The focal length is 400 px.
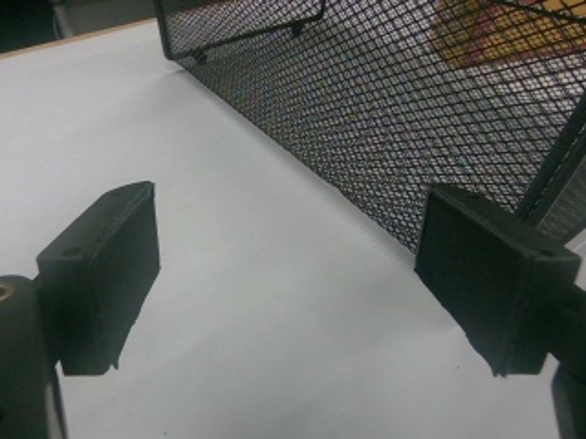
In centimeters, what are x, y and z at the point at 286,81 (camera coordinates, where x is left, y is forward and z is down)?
(0.6, 32.2, -11.2)

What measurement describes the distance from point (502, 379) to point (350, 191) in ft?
0.371

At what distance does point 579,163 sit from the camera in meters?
0.114

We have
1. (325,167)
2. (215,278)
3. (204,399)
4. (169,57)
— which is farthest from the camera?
(169,57)

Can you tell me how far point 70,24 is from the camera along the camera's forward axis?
1.511 meters

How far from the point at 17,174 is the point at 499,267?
0.847 ft

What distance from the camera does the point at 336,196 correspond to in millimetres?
220

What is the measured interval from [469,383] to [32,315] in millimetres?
141

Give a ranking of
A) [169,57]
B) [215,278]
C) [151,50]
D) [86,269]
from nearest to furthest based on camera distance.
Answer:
[86,269] → [215,278] → [169,57] → [151,50]

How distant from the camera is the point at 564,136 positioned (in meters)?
0.109

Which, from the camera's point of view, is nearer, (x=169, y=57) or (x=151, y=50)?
(x=169, y=57)

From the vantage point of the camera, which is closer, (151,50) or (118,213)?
(118,213)

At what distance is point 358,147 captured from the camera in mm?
255

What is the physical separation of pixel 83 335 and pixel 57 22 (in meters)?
1.873

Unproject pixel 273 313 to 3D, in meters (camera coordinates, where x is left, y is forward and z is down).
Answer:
(0.008, 0.164, 0.039)

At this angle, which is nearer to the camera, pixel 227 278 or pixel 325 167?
pixel 227 278

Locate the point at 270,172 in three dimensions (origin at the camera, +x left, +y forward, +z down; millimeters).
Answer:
(14, 235, -28)

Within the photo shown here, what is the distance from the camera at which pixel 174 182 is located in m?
0.227

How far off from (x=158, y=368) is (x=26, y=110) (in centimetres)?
25.2

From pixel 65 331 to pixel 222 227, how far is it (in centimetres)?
12.9

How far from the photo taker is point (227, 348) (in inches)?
5.97

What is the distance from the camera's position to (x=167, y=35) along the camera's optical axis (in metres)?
0.320

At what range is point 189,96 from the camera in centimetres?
30.6
